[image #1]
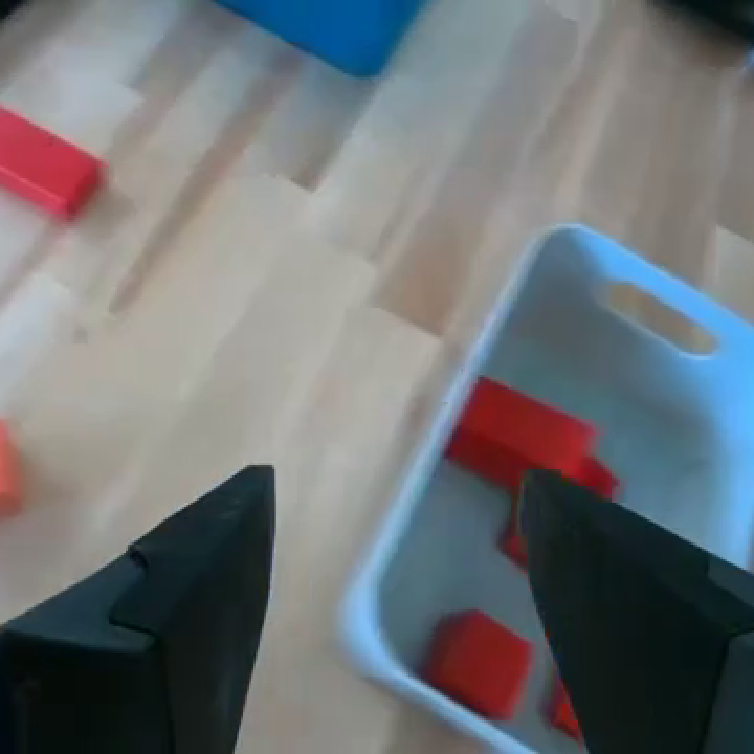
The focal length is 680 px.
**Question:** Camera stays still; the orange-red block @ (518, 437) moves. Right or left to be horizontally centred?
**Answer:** left

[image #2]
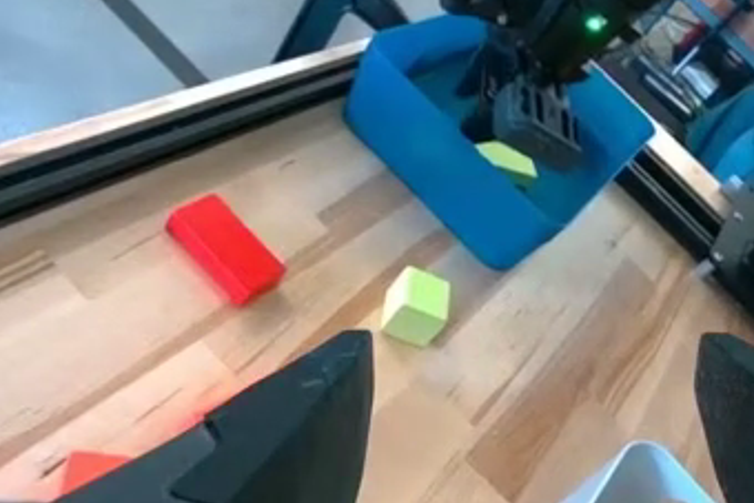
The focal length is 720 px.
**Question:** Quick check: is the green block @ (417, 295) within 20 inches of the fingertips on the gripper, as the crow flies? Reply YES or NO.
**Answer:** YES

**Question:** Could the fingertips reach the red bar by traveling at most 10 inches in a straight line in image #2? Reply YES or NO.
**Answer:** NO

